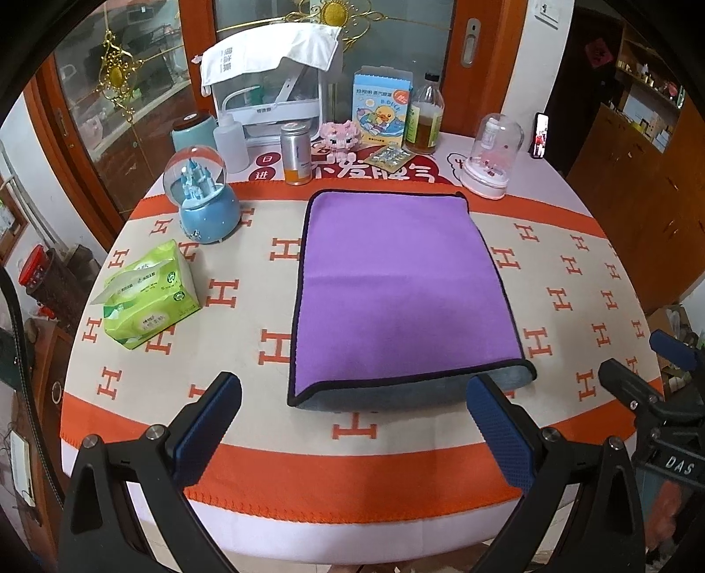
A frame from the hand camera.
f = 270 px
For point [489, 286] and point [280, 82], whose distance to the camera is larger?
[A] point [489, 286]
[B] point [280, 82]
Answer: B
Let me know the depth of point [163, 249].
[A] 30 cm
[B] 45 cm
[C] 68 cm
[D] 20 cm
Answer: A
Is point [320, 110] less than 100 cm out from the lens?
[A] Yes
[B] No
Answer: A
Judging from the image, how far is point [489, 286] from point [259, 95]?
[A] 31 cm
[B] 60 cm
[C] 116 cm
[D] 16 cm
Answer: B
